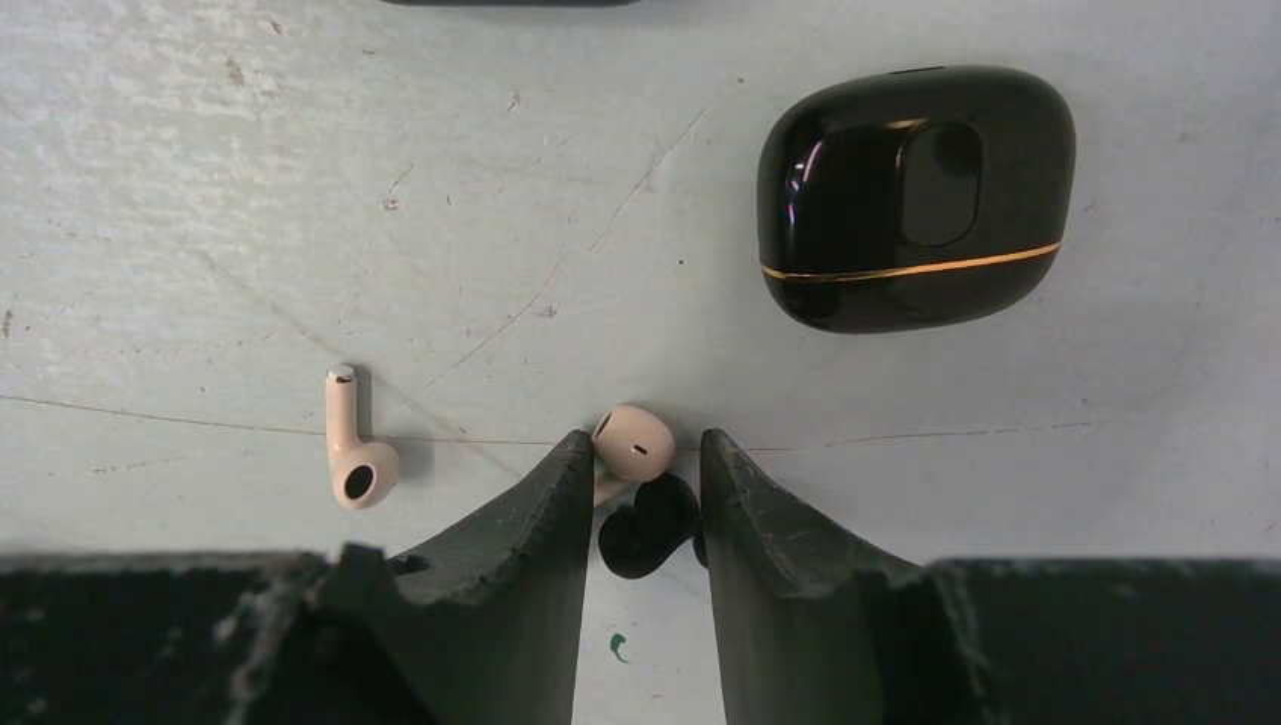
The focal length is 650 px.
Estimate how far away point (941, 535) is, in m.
0.168
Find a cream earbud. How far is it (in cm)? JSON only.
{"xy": [633, 441], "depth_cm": 14.2}
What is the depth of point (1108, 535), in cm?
17.0
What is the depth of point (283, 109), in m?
0.116
